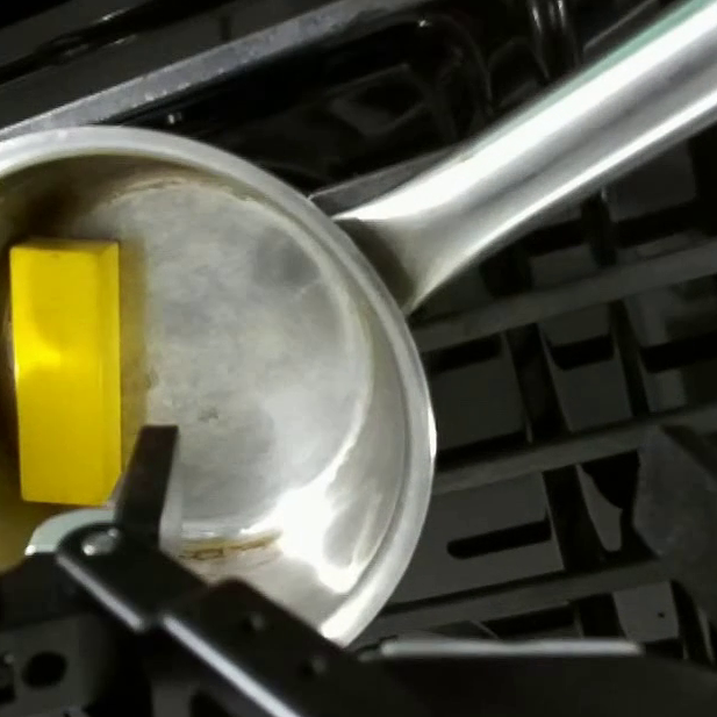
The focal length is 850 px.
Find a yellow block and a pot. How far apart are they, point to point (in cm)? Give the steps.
Yellow block: at (67, 375), depth ~ 26.2 cm
Pot: at (248, 339), depth ~ 28.2 cm
Difference in the image plane ~ 5.6 cm
Depth difference = 28.2 - 26.2 = 2.0 cm
Distance = sqrt(difference in the image plane**2 + depth difference**2) = sqrt(5.6**2 + 2.0**2) = 5.9 cm
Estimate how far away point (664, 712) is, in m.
0.086
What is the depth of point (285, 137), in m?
0.309
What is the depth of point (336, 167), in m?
0.312
